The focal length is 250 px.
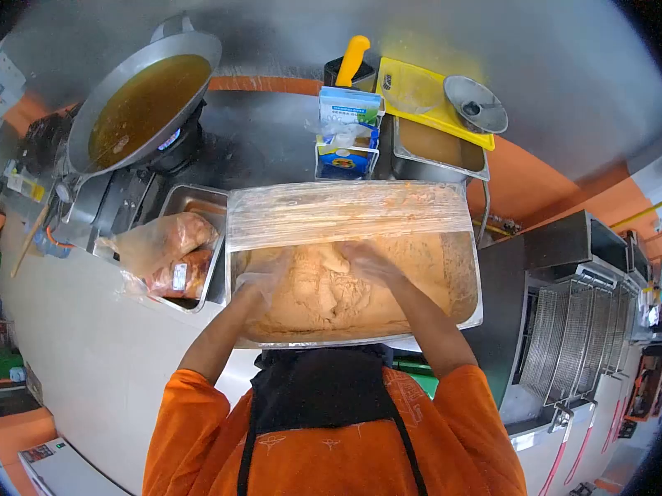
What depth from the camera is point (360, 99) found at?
16.91 inches

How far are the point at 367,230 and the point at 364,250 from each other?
0.05 m

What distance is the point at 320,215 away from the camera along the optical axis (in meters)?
0.49

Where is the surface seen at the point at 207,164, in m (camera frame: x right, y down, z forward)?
(-0.373, -0.258, 0.676)

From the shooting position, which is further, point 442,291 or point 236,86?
point 236,86

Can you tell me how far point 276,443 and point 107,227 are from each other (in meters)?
0.90

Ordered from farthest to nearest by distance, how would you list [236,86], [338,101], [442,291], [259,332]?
[236,86] > [442,291] > [259,332] > [338,101]

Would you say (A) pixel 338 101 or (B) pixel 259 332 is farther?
(B) pixel 259 332

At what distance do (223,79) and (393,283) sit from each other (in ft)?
3.22

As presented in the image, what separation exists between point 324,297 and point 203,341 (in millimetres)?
250

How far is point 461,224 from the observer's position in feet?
1.67

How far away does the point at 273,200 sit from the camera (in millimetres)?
494

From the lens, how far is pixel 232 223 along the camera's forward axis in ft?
1.58

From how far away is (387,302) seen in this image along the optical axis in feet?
2.02

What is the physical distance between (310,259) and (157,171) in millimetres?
561

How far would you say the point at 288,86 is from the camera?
780 millimetres

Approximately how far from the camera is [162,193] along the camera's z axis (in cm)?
67.4

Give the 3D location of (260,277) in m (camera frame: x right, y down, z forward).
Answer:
(-0.126, 0.053, 0.438)

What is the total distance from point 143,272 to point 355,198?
1.740 feet

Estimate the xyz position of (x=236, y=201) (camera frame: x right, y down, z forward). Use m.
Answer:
(-0.193, -0.096, 0.490)

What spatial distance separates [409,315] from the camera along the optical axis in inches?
16.83

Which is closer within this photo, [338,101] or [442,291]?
[338,101]

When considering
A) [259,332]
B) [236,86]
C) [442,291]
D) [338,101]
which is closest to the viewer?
[338,101]
